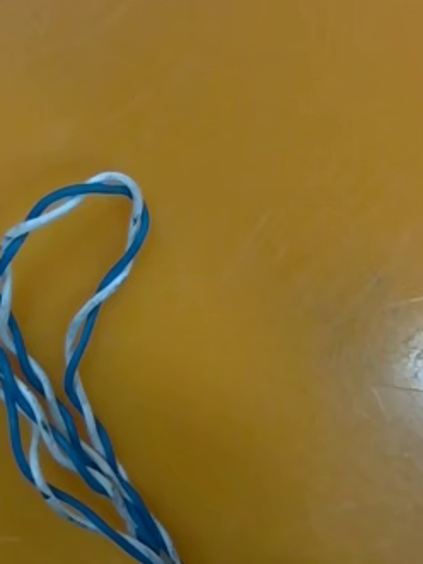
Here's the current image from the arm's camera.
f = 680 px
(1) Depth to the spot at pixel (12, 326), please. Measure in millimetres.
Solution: 88 millimetres
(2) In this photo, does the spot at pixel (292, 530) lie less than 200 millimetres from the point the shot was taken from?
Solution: yes
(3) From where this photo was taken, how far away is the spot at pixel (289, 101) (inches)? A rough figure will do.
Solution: 4 inches
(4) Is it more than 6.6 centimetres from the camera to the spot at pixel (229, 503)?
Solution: yes
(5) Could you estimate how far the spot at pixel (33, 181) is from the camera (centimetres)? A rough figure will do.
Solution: 9 centimetres
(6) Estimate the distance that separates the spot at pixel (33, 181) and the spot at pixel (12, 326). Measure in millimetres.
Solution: 18 millimetres
